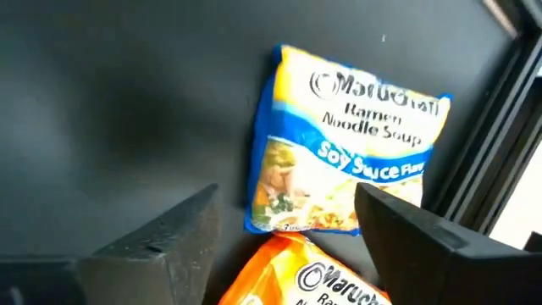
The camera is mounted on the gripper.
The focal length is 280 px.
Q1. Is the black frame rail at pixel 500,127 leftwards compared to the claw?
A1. no

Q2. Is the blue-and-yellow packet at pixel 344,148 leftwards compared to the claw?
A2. no

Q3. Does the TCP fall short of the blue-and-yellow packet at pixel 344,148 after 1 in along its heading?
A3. yes

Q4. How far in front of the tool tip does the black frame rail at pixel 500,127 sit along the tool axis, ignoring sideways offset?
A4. 0.138 m

